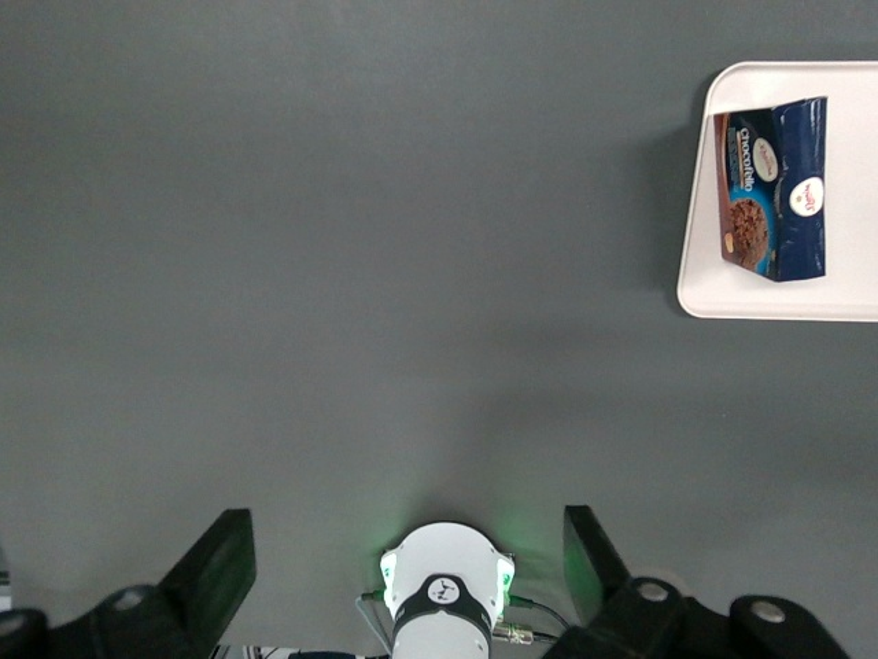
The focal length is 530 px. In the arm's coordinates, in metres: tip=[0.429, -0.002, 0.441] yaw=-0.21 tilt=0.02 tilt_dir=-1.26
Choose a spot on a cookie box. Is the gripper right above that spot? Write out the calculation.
Cookie box: pixel (777, 190)
Where the gripper would land: (425, 308)
Error right in the picture ≈ 0.291 m
Error up in the picture ≈ 0.116 m
Picture right, in the arm's axes = (cos(yaw), sin(yaw)) = (cos(-0.21), sin(-0.21)) = (0.978, -0.208)
Picture up, in the arm's axes = (-sin(yaw), cos(yaw)) = (0.208, 0.978)
Move = error right × picture right + error up × picture up = 0.291 × (0.978, -0.208) + 0.116 × (0.208, 0.978) = (0.309, 0.053) m
New position = tip + move = (0.429, -0.002) + (0.309, 0.053) = (0.738, 0.051) m
Length of the move = √(0.309² + 0.053²) = 0.314 m
Lined up (within 0.02 m)? 0.314 ≥ 0.02, so no
